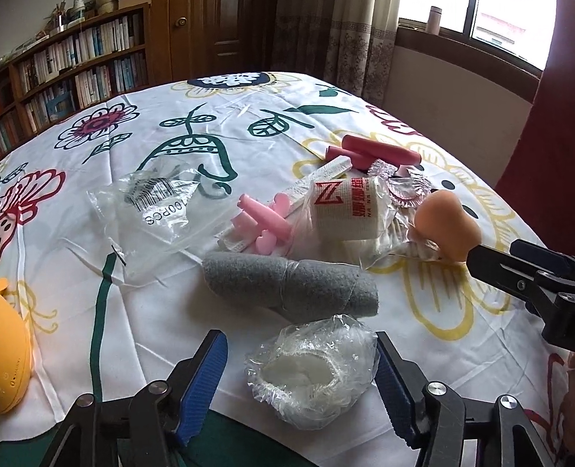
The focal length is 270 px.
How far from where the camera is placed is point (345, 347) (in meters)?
0.093

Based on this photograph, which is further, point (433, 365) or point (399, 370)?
point (433, 365)

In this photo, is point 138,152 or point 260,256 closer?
point 260,256

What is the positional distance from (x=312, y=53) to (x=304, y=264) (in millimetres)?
1598

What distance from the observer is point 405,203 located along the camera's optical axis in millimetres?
188

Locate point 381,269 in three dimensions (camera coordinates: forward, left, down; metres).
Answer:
(0.158, -0.059, 0.022)

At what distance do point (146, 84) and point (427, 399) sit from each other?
168.5 cm

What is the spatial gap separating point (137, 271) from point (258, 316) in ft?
0.260

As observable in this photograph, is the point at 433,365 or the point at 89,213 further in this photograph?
the point at 89,213

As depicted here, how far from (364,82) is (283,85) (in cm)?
98.1

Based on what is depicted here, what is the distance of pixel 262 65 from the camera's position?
159.1 cm

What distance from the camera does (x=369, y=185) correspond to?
0.144 meters

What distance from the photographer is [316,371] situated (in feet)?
0.285

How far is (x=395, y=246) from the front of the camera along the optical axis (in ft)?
0.516

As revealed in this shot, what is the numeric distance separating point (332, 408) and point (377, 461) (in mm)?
42

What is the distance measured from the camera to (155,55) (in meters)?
1.194

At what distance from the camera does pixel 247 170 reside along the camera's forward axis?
219mm

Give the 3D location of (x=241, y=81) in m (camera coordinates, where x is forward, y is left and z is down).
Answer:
(0.431, 0.085, -0.283)

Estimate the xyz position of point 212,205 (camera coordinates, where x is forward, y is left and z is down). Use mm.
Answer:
(185, 53, -20)

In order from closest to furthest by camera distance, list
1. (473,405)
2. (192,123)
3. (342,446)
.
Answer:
(473,405) < (342,446) < (192,123)

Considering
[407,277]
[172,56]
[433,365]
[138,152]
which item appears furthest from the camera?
[172,56]

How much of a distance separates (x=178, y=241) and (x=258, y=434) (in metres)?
0.121

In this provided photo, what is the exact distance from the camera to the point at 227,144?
25.2 centimetres
